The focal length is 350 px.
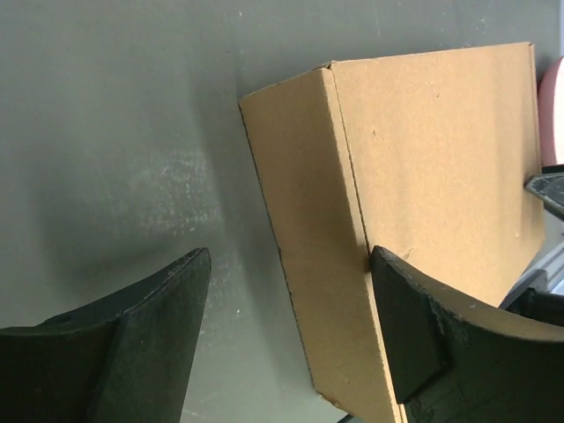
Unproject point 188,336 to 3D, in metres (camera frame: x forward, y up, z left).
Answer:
(0.121, -0.044, 0.035)

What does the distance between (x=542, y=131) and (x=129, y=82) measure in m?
0.534

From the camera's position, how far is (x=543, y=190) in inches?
10.73

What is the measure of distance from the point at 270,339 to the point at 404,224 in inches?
3.83

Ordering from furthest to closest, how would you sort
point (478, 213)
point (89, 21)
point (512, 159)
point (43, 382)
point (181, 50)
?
point (512, 159)
point (478, 213)
point (181, 50)
point (89, 21)
point (43, 382)

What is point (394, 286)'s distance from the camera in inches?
4.56

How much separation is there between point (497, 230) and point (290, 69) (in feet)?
0.607

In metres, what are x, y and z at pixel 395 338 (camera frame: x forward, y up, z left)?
(0.115, -0.043, -0.037)

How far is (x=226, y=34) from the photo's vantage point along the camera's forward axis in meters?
0.169

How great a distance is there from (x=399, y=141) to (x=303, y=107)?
0.172 ft

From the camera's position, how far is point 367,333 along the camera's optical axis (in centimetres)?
16.0

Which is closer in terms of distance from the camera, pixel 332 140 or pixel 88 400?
pixel 88 400

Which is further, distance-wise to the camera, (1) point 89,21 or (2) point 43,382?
(1) point 89,21

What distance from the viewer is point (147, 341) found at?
0.288 feet

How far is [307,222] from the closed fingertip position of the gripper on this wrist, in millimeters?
24

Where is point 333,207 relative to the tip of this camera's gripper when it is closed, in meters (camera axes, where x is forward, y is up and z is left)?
(0.000, 0.021, -0.019)

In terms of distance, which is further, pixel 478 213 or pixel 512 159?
pixel 512 159

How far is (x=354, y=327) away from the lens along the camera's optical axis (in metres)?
0.165

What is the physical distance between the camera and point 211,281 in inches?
6.63

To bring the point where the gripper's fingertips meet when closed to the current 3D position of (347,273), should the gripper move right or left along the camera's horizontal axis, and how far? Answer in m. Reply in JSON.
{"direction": "right", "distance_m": 0.027}

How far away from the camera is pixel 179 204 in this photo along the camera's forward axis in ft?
0.515

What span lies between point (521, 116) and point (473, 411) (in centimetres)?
28.2

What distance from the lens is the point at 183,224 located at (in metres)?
0.158

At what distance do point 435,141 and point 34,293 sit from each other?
19.6 cm

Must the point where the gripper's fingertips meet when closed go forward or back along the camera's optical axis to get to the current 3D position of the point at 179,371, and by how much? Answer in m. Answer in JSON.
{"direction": "back", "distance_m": 0.037}

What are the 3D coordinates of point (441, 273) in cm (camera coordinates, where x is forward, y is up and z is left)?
(19.4, -3.5, -8.8)

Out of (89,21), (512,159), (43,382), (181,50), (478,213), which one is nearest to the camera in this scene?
(43,382)
